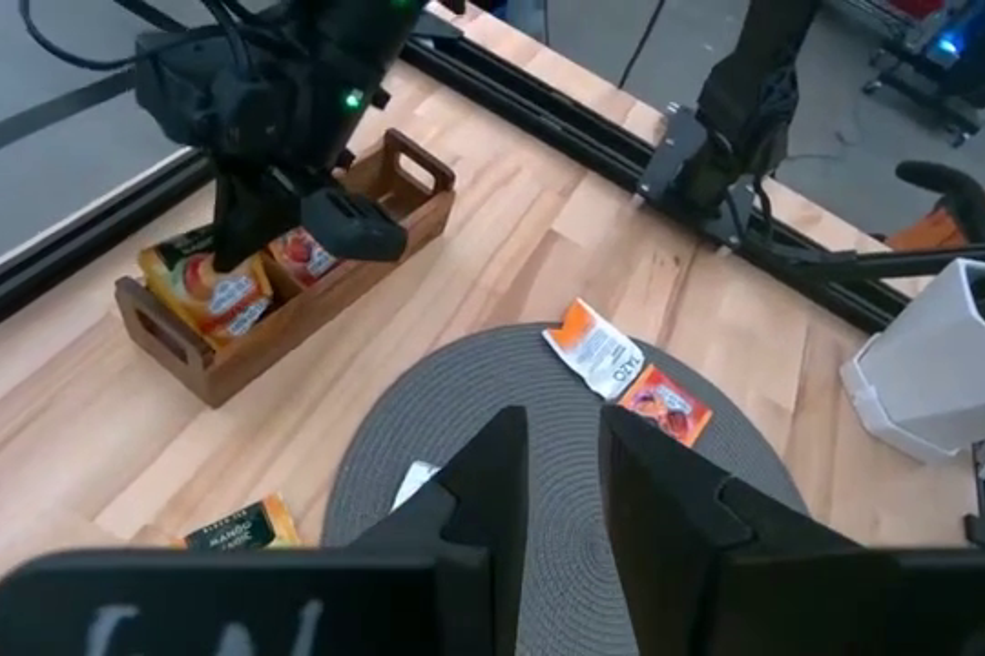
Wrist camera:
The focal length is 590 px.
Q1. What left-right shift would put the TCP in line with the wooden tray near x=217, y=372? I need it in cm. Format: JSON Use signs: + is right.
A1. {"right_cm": -18.6}

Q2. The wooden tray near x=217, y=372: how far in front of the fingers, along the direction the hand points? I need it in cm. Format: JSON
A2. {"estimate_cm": 22.4}

